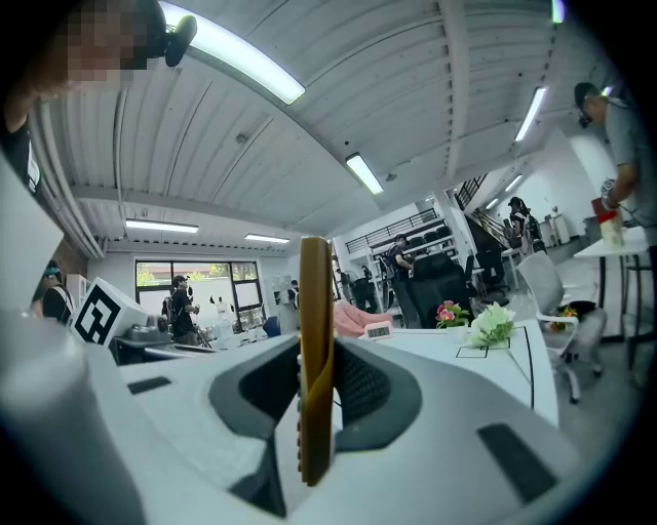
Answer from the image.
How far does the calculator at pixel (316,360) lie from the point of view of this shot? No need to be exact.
8 cm from the camera.
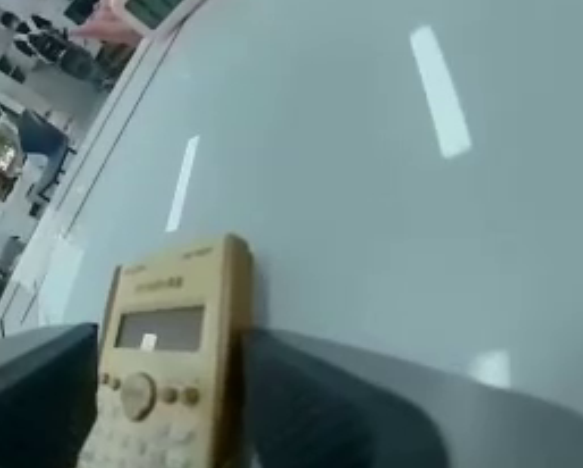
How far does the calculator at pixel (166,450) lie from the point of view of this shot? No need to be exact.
10 cm from the camera.
